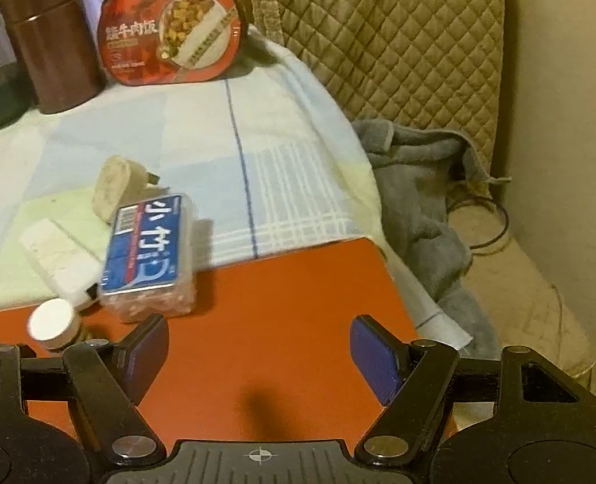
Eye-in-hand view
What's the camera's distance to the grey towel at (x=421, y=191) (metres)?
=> 0.682 metres.
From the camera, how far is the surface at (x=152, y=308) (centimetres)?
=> 24.1 centimetres.
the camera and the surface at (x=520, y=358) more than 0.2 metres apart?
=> No.
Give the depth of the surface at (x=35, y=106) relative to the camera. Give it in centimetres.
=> 51.0 centimetres.
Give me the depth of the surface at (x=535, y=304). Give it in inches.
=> 23.4 inches.
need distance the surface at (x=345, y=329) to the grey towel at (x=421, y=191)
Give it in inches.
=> 19.6 inches.
